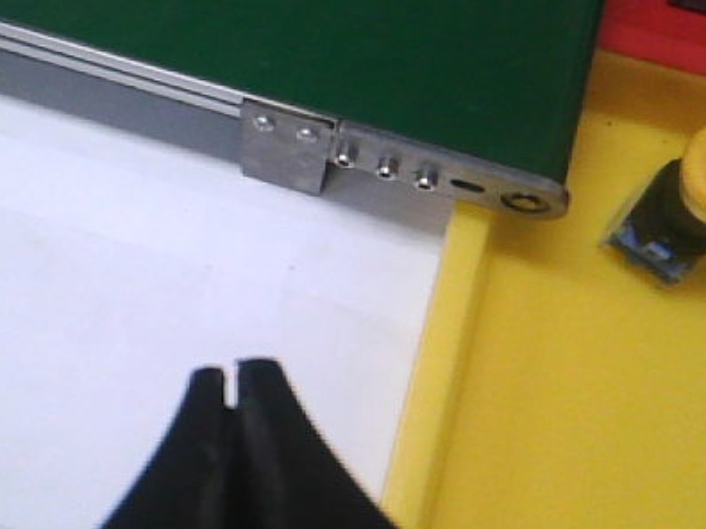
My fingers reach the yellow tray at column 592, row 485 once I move 0.13 m to the right, 0.14 m down and 0.17 m forward.
